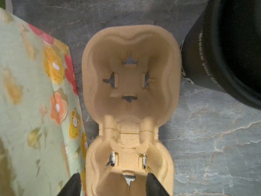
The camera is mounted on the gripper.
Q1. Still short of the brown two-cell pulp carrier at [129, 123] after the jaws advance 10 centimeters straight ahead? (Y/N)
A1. N.

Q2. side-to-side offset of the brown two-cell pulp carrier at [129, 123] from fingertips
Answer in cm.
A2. 2.1 centimeters to the right.

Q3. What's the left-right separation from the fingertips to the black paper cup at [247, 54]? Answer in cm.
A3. 6.3 centimeters to the right.

